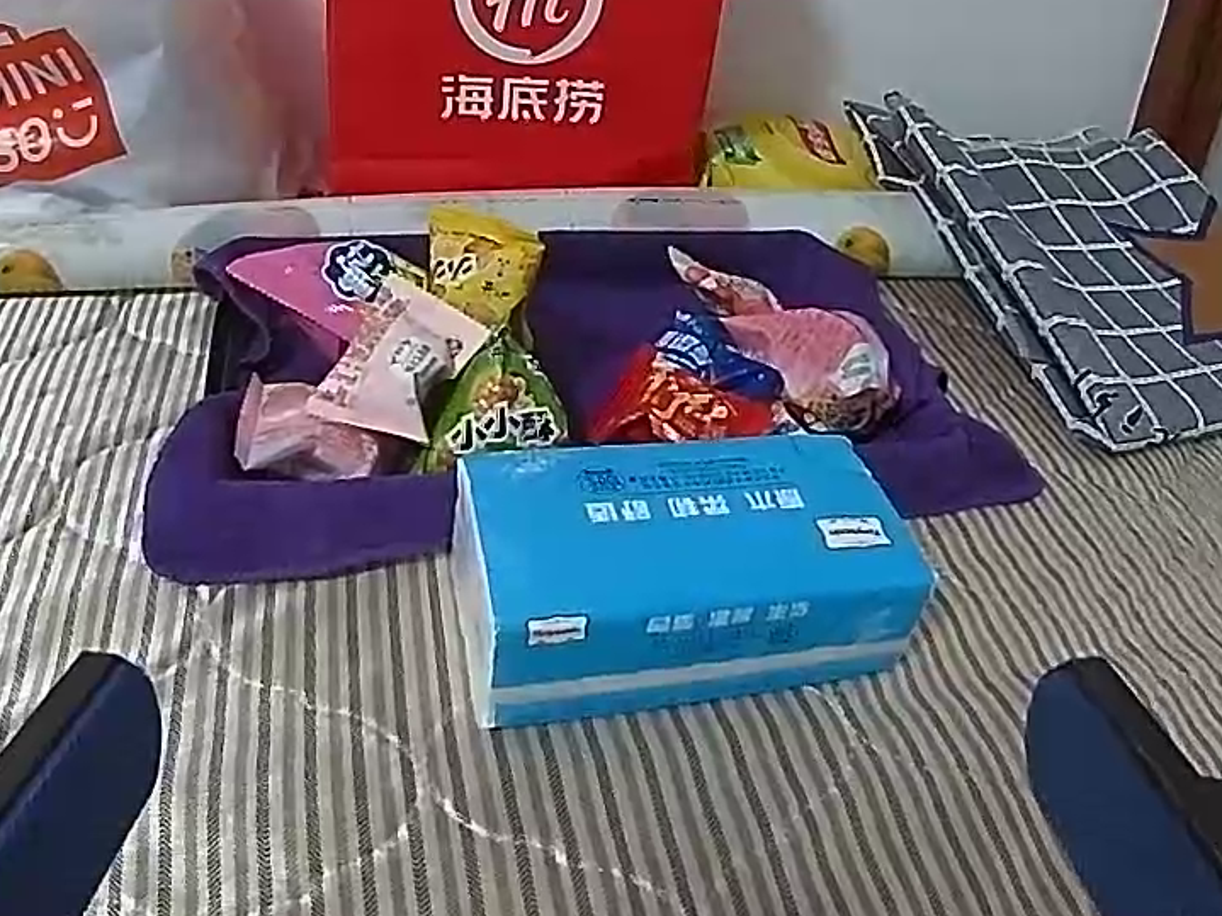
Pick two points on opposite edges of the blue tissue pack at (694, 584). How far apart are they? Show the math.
Real size ≈ 9.2 cm
Edge pixels: (678, 445), (708, 700)
Size in the image = √((708 - 678)² + (700 - 445)²) = 257 px
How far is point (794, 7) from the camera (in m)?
0.709
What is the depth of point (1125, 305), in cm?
59.5
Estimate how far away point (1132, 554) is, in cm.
44.3
